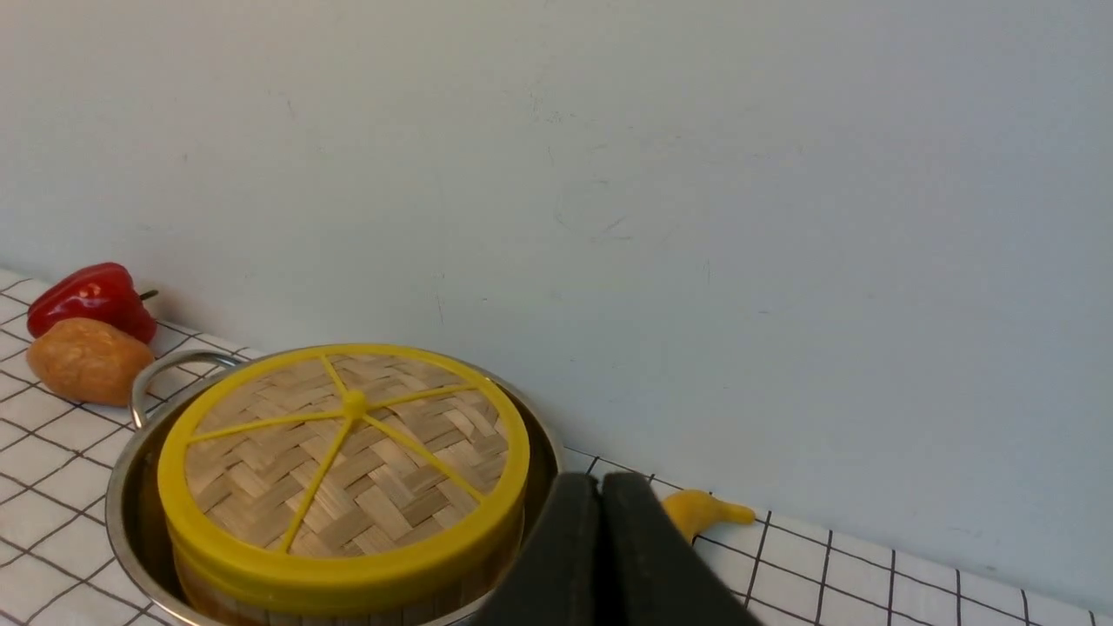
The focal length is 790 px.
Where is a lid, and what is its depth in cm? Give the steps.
Position in the image: (345, 457)
Endpoints: (159, 483), (526, 472)
Apparent span = √((526 - 159)² + (483 - 472)²) = 367 px
Real span ≈ 21.3 cm
Distance = focal length × real span / apparent span = 790 × 21.3 / 367 = 45.9 cm
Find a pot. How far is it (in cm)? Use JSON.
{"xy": [133, 505], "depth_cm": 46.6}
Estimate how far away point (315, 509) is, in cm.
44.4
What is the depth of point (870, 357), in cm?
55.5
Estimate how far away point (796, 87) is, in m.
0.493
